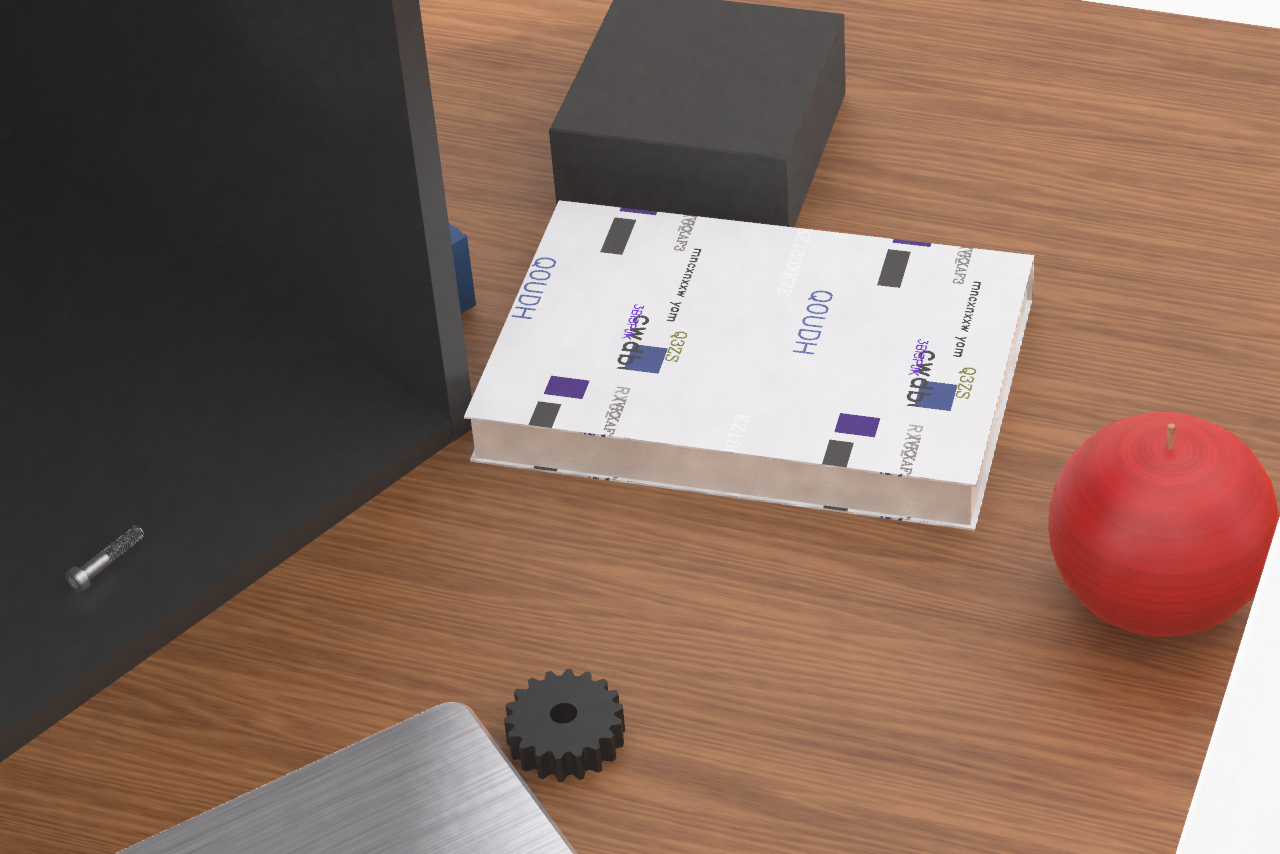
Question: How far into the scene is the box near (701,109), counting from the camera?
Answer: about 1232 millimetres

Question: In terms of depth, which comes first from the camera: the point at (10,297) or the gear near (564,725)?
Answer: the gear near (564,725)

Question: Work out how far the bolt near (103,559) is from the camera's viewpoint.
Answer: about 1093 millimetres

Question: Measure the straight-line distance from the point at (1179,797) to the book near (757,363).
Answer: about 247 millimetres

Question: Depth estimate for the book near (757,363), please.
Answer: about 1143 millimetres

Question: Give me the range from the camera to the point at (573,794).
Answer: about 1021 millimetres

